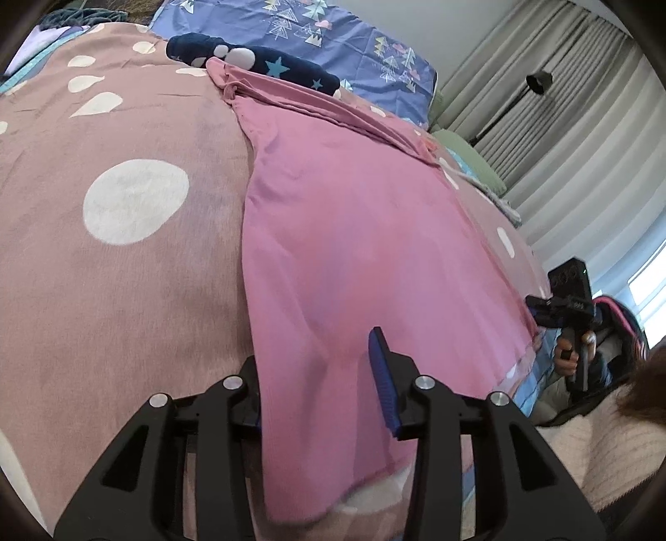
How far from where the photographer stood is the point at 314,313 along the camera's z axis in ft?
0.416

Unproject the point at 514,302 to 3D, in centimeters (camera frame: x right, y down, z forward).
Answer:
(26.3, 4.5, 29.3)

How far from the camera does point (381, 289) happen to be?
0.164m

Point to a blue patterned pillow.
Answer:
(333, 37)

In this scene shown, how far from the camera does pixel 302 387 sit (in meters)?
0.097

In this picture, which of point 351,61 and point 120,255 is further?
point 351,61

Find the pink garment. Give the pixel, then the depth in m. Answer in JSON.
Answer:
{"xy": [357, 232], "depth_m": 0.185}

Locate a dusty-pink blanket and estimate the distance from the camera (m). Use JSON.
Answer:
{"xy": [124, 258], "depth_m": 0.089}

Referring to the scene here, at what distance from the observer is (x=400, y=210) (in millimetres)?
246

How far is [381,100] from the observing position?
1024 mm

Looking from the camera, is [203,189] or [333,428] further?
[203,189]

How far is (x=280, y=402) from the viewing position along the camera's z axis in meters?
0.084

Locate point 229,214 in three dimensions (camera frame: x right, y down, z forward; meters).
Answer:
(-0.058, -0.032, 0.137)

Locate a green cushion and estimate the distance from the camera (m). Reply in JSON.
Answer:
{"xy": [470, 158], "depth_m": 1.087}

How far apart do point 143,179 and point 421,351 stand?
0.664 feet

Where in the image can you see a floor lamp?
(537, 83)

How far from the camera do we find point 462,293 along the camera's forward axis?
0.714 ft

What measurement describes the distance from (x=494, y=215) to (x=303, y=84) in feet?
1.653

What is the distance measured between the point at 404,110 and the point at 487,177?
0.536m

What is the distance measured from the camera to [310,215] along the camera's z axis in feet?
0.555

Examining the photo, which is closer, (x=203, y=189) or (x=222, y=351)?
(x=222, y=351)

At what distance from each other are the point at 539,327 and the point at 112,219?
1.640 ft
